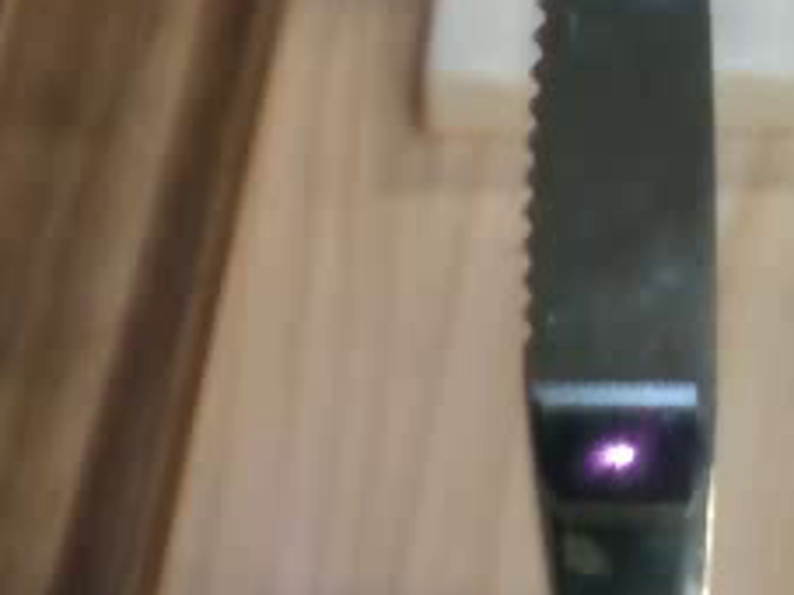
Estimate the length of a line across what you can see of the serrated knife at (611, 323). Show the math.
Physical size ≈ 1.3 cm
Edges: (529, 323), (715, 323)
Apparent size = 715 - 529 = 186 px
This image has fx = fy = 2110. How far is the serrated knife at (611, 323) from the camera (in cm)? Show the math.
Depth = focal length · physical size / apparent size = 2110 · 1.3 / 186 = 14.7 cm
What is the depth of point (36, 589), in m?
0.352
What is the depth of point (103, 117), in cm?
38.2
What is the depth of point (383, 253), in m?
0.489
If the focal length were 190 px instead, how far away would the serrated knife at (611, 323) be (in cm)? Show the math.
Depth = focal length · physical size / apparent size = 190 · 1.3 / 186 = 1.3 cm
